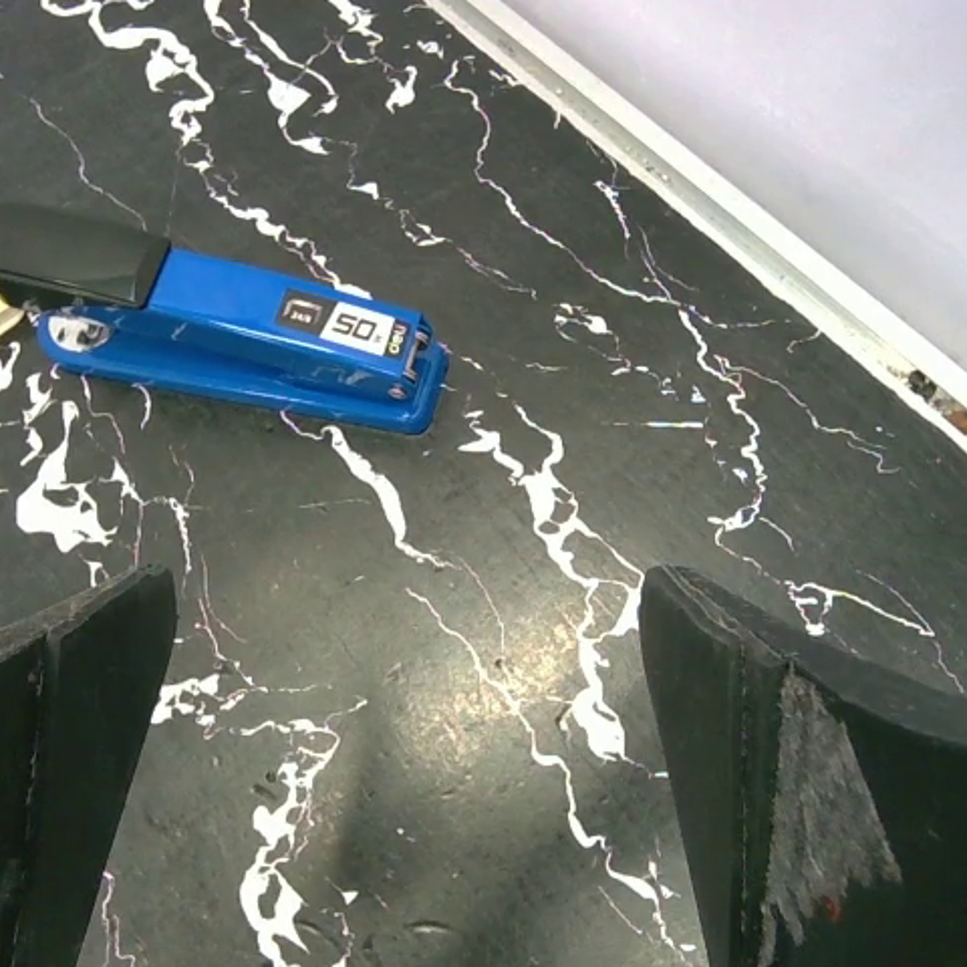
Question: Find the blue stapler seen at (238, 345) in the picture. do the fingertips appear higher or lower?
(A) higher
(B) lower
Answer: B

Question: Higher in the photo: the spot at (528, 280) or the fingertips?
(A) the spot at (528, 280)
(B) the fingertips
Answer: A

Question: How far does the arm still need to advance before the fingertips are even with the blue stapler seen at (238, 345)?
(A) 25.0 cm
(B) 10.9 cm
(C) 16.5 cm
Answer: B

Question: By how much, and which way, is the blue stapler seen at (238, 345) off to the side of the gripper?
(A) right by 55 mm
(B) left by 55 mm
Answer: B

